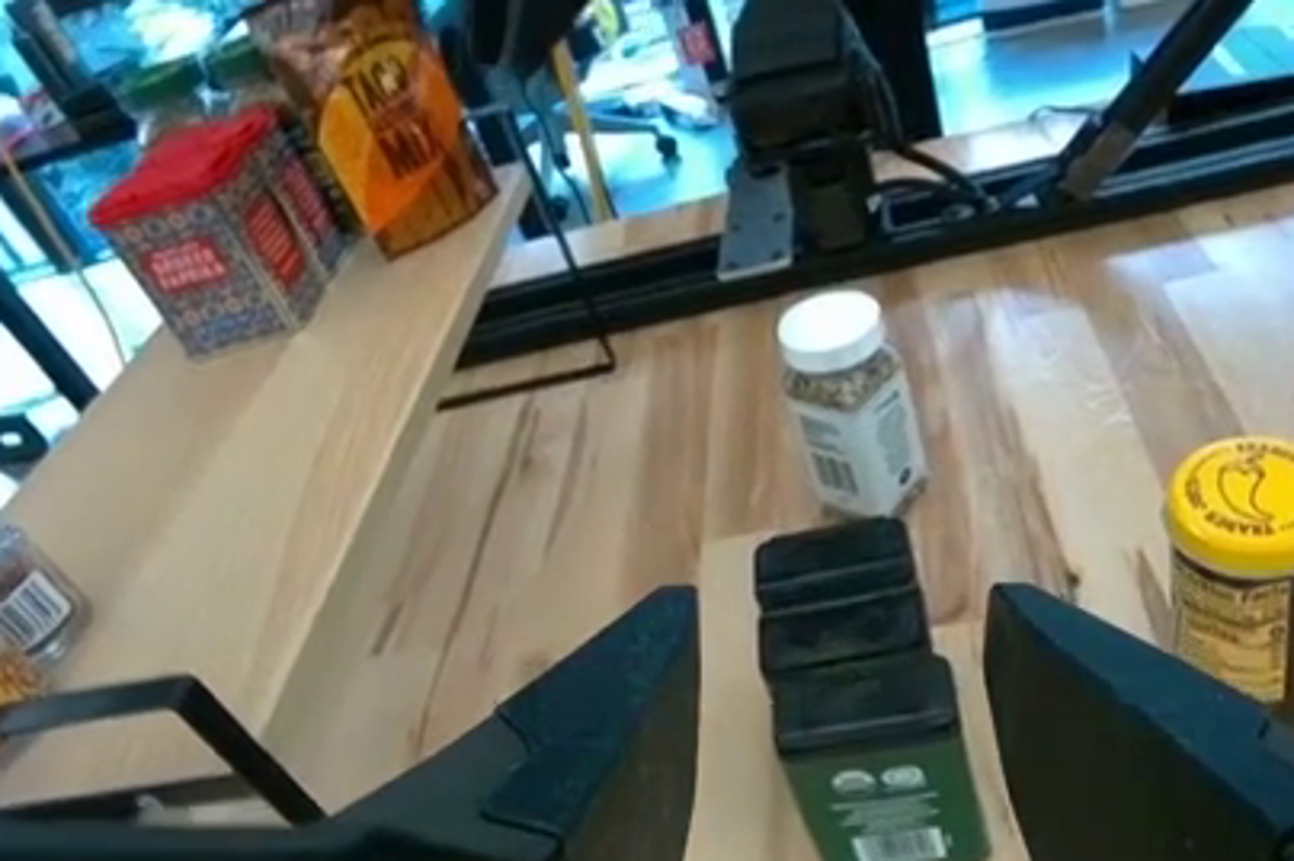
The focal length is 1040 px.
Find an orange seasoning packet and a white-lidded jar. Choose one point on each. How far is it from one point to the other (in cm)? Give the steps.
Orange seasoning packet: pixel (337, 30), depth ≈ 47.7 cm
White-lidded jar: pixel (843, 369), depth ≈ 44.1 cm
Offset in the image plane ≈ 28.1 cm
Depth offset = 47.7 - 44.1 = 3.6 cm
Straight-line distance = √(offset in the image plane² + depth offset²) = √(28.1² + 3.6²) = 28.3 cm
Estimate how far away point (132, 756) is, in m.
0.295
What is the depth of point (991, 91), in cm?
268.9
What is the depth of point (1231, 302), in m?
0.555
